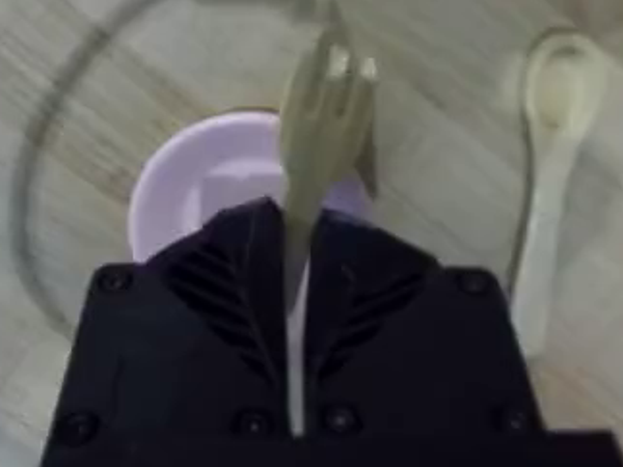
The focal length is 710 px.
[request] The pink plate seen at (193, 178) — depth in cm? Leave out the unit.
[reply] 22.7
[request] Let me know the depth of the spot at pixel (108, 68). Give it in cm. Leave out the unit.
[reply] 22.1
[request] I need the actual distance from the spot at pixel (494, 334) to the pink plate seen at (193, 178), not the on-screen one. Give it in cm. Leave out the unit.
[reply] 12.2
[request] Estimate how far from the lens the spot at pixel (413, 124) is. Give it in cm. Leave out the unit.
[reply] 22.9
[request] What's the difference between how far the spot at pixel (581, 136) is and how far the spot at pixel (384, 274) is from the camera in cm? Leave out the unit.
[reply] 7.5
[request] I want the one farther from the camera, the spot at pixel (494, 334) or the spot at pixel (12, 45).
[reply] spot at pixel (12, 45)
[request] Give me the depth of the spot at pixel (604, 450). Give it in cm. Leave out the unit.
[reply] 10.7
